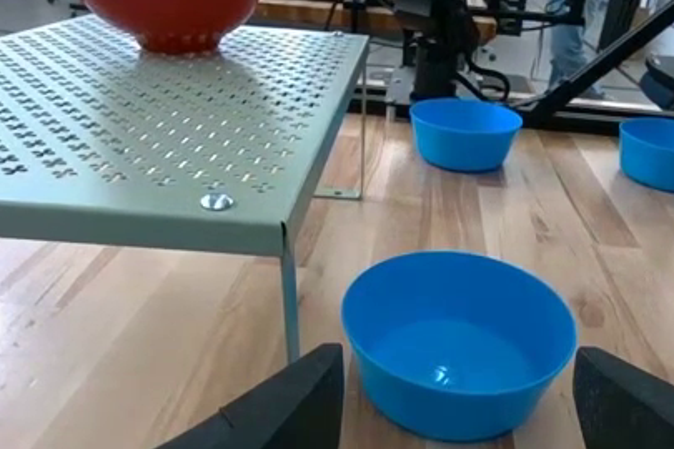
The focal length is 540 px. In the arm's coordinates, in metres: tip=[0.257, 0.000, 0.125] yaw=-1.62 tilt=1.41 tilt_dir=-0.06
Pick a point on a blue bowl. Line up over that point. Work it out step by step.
Blue bowl: pixel (458, 343)
Where the gripper would land: below the image
Gap right in the image: about 0.021 m
Gap up in the image: about 0.180 m
Image right, in the arm's axes = (cos(yaw), sin(yaw)) = (cos(-1.62), sin(-1.62)) = (-0.049, -0.999)
Image up, in the arm's axes = (-sin(yaw), cos(yaw)) = (0.999, -0.049)
Move = gap right * image right + gap up * image up = 0.021 * (-0.049, -0.999) + 0.180 * (0.999, -0.049) = (0.179, -0.030) m
Goal = tip + move = (0.257, 0.000) + (0.179, -0.030) = (0.436, -0.030) m
Length of the move = sqrt(0.179^2 + (-0.030)^2) = 0.181 m
Lined up already (within 0.02 m)? 0.181 >= 0.02, so no
